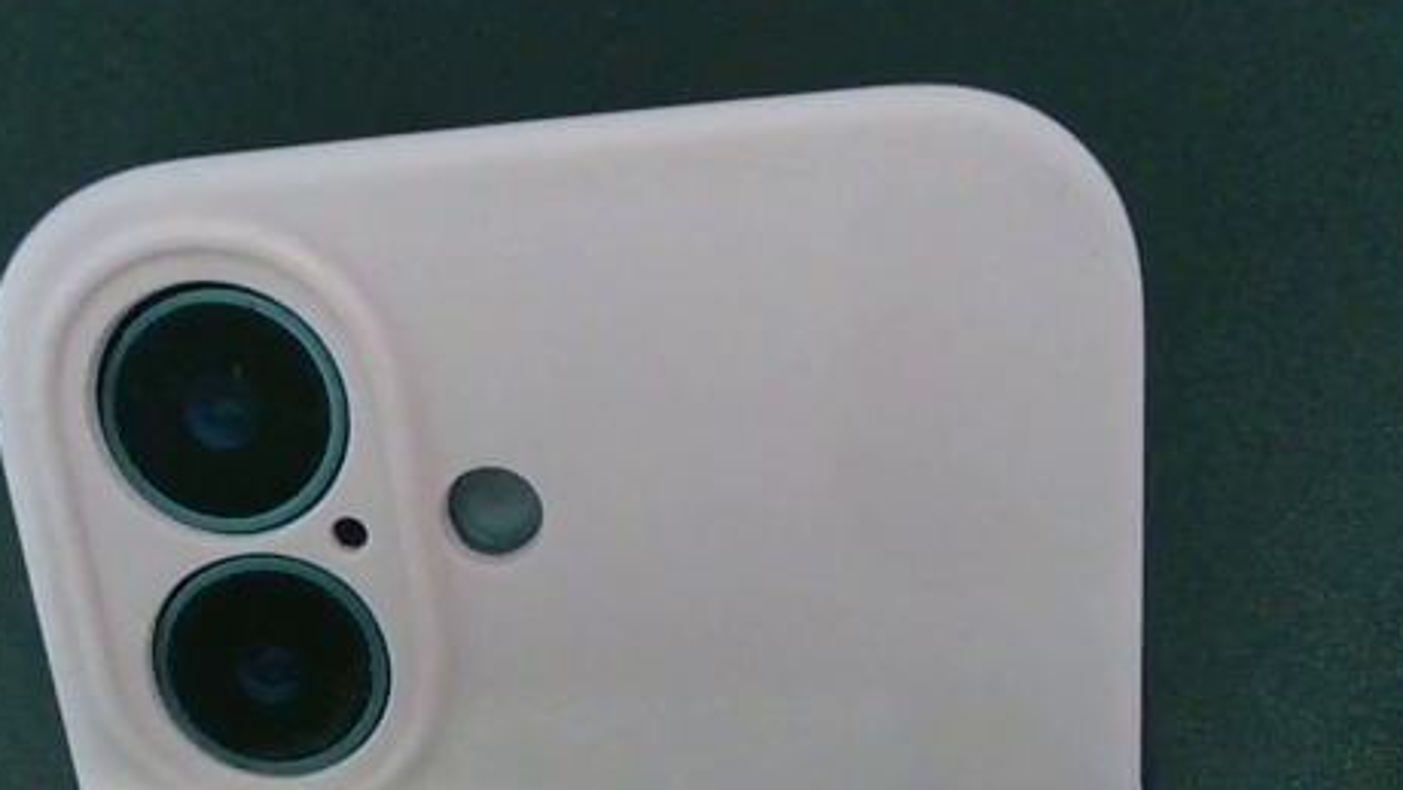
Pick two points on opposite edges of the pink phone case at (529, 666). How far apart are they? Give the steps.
Physical size ≈ 7.5 cm
Endpoints: (51, 674), (1143, 656)
Apparent size = √((1143 − 51)² + (674 − 656)²) = 1092 px
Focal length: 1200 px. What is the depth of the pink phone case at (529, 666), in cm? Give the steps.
Distance = focal length × physical size / apparent size = 1200 × 7.5 / 1092 = 8.2 cm
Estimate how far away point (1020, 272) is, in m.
0.075
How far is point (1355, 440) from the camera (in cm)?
8.9
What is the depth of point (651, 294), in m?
0.074
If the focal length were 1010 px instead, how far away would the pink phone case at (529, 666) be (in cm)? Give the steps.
Distance = focal length × physical size / apparent size = 1010 × 7.5 / 1092 = 6.9 cm
